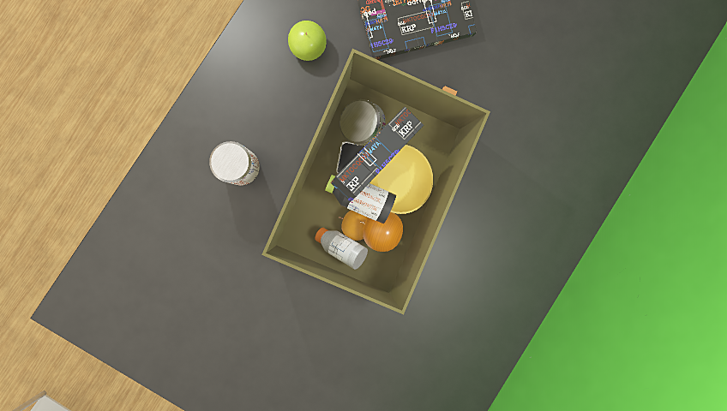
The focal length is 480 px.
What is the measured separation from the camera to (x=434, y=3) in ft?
3.169

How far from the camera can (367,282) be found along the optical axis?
975 millimetres

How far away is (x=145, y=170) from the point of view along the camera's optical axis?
946 mm

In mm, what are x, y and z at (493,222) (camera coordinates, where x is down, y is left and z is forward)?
(35, -272, 999)

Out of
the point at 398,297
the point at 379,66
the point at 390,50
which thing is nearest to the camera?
the point at 379,66

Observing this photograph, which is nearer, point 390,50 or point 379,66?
point 379,66

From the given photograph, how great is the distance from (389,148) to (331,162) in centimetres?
20.0

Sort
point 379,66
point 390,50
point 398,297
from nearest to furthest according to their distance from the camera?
point 379,66 < point 398,297 < point 390,50

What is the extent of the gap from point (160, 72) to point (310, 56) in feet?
3.825

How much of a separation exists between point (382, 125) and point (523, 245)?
1.300 feet

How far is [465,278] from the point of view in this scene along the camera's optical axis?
994mm

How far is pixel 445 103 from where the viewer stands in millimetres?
866

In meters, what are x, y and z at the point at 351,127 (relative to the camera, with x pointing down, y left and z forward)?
(-0.148, 0.023, 0.901)

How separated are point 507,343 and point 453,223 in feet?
0.916

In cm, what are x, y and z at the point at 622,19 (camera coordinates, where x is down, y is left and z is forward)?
(-39.9, -55.5, 102.1)

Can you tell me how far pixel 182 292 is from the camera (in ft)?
3.119

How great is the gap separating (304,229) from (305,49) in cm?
35.3

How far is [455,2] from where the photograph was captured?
0.969 meters

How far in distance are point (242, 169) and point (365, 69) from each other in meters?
0.289

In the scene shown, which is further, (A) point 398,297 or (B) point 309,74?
(B) point 309,74

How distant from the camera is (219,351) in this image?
0.956m

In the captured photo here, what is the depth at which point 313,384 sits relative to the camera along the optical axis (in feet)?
3.180
